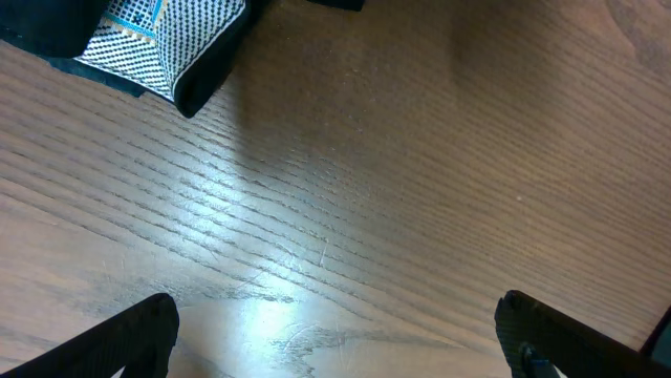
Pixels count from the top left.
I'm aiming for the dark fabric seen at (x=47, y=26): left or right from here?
To bring the tool in line with the dark fabric seen at (x=47, y=26), nudge it left.
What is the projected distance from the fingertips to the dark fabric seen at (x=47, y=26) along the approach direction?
In the gripper's forward direction, the gap from the tips to the dark fabric seen at (x=47, y=26) measures 3 centimetres.
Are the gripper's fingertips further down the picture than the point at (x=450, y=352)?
No.
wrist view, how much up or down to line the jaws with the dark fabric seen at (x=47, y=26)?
For the arm to point straight at the dark fabric seen at (x=47, y=26), its up/down shift in the gripper's own frame is 7 centimetres up.
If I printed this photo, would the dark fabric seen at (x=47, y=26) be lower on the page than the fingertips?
No.
